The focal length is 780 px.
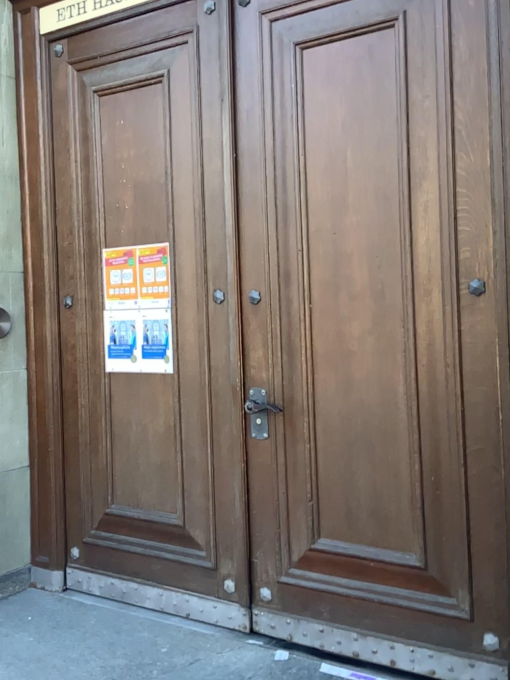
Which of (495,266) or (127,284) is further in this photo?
(127,284)

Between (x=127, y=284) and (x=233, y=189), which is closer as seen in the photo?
(x=233, y=189)

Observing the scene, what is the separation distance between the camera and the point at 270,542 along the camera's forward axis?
11.0ft

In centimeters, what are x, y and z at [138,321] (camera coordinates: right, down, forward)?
(-55, -9, 367)

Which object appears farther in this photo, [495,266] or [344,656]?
[344,656]

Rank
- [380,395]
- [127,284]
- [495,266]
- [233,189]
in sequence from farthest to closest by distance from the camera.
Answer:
[127,284] → [233,189] → [380,395] → [495,266]

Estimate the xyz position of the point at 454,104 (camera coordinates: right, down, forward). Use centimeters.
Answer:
(72, -85, 280)

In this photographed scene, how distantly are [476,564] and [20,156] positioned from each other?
290cm

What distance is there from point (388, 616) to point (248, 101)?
7.04ft

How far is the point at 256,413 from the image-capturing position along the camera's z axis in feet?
10.9

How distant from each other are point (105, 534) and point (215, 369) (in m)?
1.05

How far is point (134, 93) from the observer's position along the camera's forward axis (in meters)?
3.61

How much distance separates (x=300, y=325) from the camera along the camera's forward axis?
3.19 meters

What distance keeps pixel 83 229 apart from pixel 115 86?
717 mm

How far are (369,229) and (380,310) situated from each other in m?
0.32

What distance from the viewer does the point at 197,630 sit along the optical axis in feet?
11.4

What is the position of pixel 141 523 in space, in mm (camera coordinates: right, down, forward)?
(-532, 863, 3713)

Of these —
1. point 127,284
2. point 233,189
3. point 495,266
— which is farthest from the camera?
point 127,284

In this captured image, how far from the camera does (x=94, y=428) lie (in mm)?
3878

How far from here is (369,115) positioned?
297 centimetres

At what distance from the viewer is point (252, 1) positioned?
322 centimetres

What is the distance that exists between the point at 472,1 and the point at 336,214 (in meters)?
0.91

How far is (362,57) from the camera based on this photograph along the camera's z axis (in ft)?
9.76
